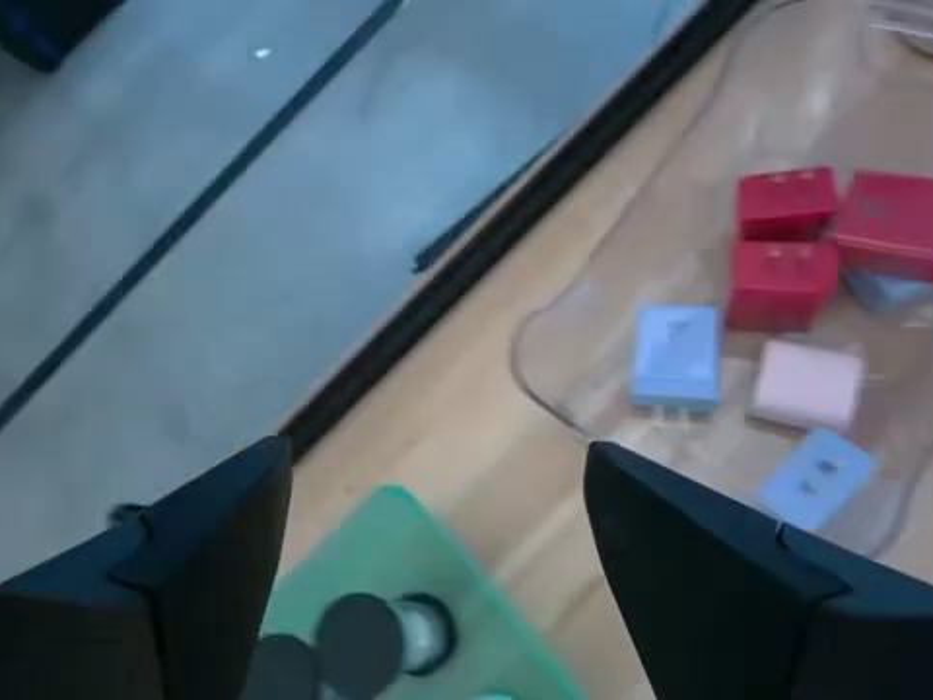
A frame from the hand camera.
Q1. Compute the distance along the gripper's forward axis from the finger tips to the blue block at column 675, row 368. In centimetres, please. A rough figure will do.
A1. 23 cm

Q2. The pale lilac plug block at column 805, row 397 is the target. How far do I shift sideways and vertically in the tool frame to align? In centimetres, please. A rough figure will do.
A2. right 21 cm, down 8 cm

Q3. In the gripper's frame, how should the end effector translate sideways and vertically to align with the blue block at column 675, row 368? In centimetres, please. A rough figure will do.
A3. right 16 cm, down 7 cm

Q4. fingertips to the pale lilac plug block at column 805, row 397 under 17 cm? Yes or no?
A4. no

